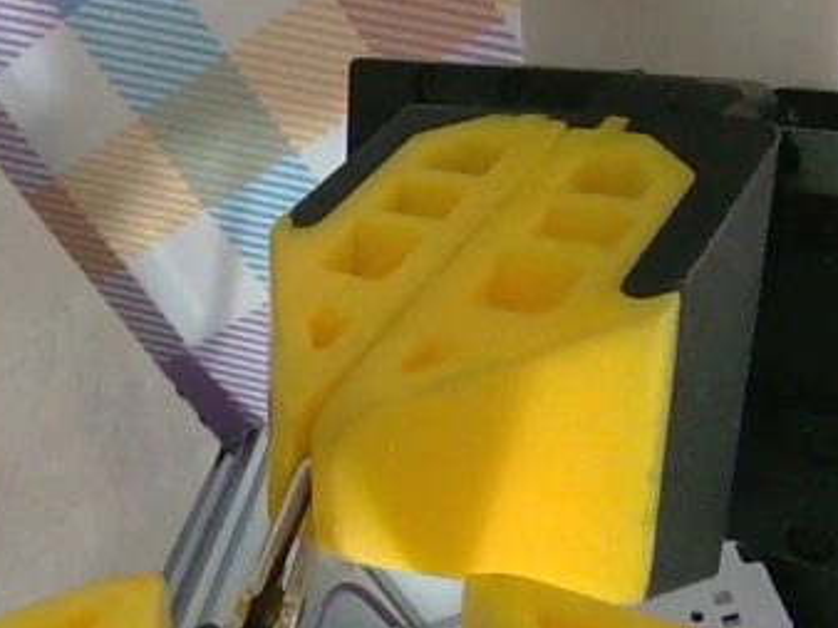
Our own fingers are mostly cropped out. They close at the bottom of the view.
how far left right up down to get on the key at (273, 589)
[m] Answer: 0.004m left and 0.003m up in the tool frame.
